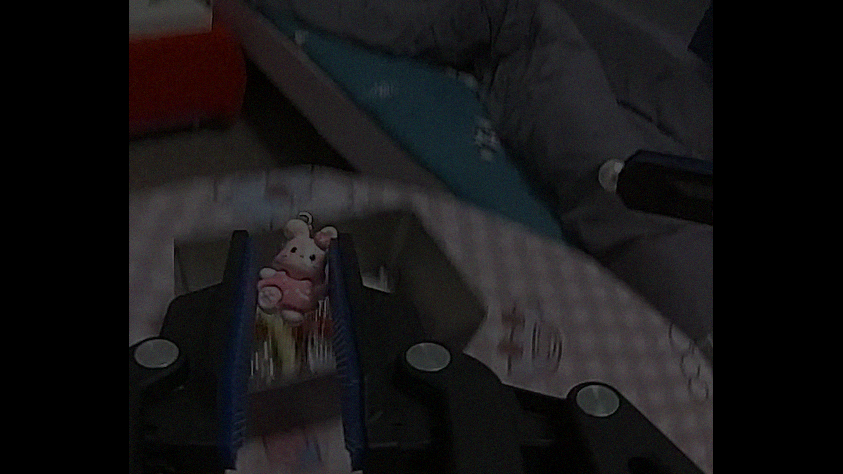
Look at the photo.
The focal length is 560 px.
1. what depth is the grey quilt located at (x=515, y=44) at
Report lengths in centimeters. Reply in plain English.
I'd say 117 cm.
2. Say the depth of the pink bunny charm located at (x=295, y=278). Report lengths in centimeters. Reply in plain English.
Looks like 12 cm.
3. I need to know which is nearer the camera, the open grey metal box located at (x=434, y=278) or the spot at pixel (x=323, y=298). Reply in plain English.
That would be the spot at pixel (x=323, y=298).
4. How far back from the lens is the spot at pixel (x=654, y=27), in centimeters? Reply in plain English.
Looks like 173 cm.
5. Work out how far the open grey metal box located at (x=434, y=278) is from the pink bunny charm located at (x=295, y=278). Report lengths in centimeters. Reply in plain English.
Roughly 20 cm in a straight line.
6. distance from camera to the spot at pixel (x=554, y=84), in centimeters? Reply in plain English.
Its depth is about 99 cm.
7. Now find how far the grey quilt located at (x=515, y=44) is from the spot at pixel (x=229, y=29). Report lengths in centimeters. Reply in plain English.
It's about 89 cm.
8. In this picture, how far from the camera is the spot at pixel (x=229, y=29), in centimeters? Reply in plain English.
The depth is 152 cm.
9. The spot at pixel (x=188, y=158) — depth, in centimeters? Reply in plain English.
Its depth is about 147 cm.
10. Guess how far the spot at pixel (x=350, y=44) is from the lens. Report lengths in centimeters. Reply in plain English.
It's about 129 cm away.
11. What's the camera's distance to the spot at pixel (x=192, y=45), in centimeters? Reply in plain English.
The camera is 130 cm from the spot at pixel (x=192, y=45).
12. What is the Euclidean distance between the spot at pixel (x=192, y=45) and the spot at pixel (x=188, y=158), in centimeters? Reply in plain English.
About 33 cm, straight-line.
